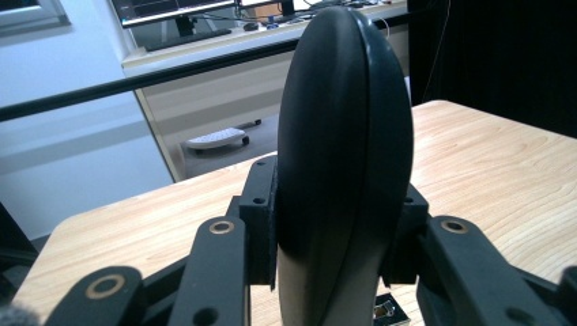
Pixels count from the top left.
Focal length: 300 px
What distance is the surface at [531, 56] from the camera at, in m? 1.14
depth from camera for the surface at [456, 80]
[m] 1.39
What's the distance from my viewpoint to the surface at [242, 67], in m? 1.51
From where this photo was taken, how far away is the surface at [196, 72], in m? 1.08
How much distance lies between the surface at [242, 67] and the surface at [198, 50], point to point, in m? 0.30
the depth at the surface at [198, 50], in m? 1.25
